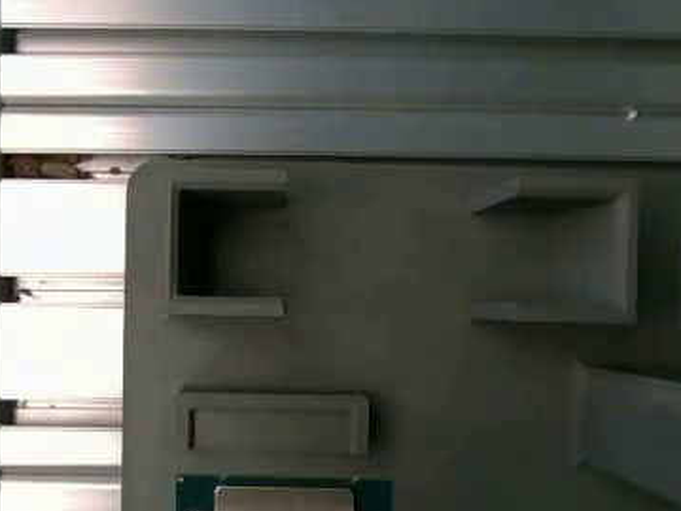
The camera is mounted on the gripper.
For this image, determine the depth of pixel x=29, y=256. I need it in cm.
23.0 centimetres
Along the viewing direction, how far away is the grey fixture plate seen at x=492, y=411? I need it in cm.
24.1 centimetres
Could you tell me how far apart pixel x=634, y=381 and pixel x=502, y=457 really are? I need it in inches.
1.9 inches
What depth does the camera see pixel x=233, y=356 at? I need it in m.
0.230 metres
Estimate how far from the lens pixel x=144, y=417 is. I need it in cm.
22.5 centimetres
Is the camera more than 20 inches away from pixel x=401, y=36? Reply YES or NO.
NO
